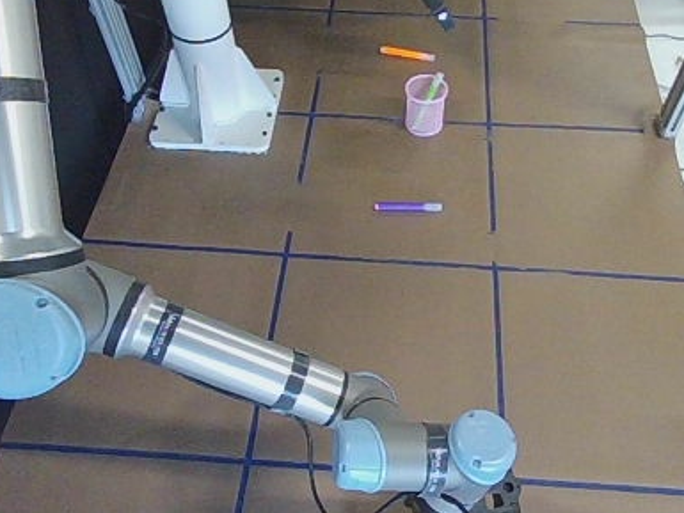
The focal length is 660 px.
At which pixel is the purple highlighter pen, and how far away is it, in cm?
(379, 206), 131.8 cm
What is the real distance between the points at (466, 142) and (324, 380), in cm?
79.8
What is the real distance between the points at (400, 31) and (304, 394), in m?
1.164
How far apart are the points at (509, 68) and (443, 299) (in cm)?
69.1
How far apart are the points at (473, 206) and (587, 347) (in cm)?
36.4
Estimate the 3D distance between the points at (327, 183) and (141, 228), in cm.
38.1
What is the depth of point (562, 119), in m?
1.473
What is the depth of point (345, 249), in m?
1.262
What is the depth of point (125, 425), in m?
1.058
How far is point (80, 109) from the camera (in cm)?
143.9
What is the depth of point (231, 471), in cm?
101.3
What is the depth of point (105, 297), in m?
0.706
